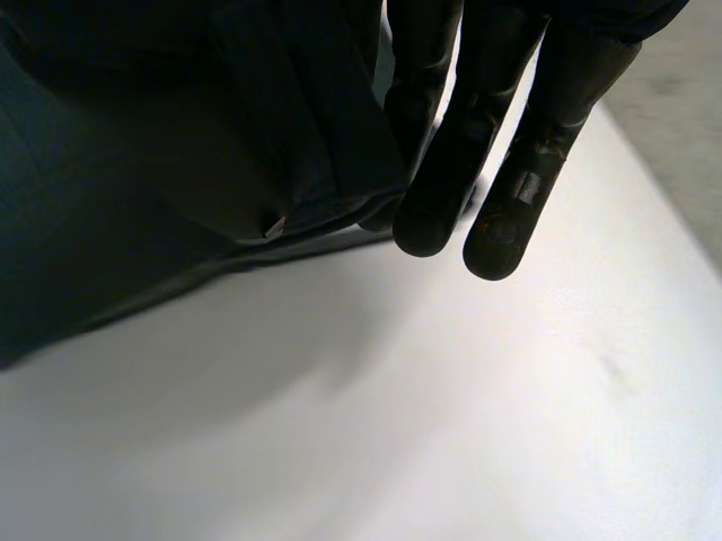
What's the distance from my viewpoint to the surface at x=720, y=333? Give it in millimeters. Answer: Looks like 486 millimeters.
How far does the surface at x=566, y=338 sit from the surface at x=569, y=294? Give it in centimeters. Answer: Close to 4.1 centimeters.
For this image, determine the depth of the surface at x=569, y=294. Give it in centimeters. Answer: Depth: 33.2 centimeters.
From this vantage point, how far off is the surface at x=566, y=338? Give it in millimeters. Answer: 307 millimeters or so.
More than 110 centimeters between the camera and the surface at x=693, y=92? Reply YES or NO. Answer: NO
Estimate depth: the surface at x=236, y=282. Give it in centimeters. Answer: It's roughly 18.7 centimeters from the lens.
